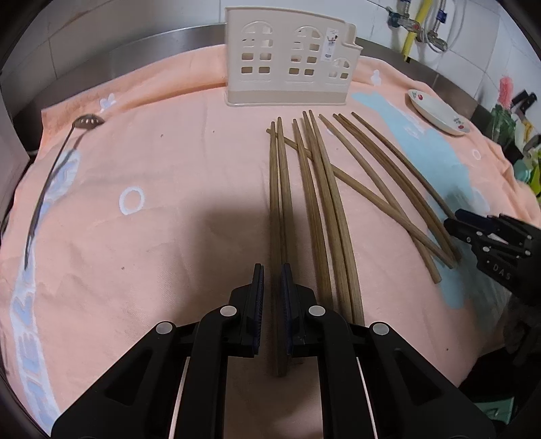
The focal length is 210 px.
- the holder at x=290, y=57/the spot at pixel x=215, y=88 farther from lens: the spot at pixel x=215, y=88
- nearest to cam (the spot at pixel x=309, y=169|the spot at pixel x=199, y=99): the spot at pixel x=309, y=169
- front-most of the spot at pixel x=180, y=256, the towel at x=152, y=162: the spot at pixel x=180, y=256
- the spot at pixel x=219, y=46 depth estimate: 24.0 cm
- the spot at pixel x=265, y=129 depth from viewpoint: 22.0 cm
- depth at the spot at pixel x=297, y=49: 19.4 cm
